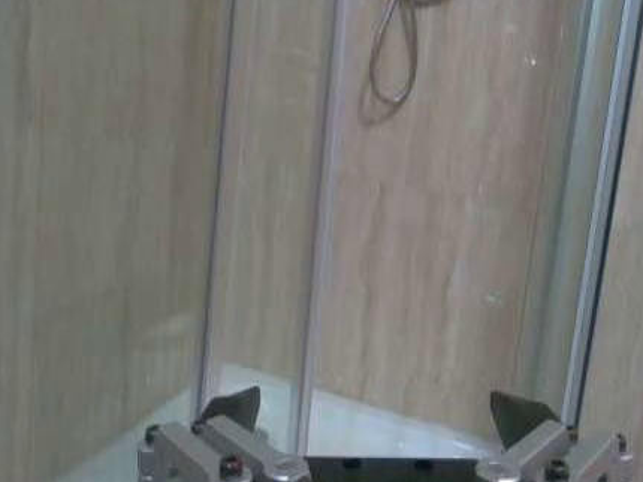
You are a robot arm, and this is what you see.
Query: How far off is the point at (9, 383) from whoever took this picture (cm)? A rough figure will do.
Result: Roughly 71 cm
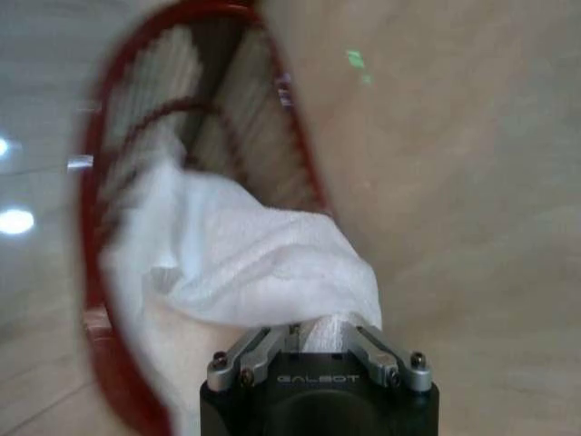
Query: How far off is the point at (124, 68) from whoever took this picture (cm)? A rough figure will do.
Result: Roughly 25 cm
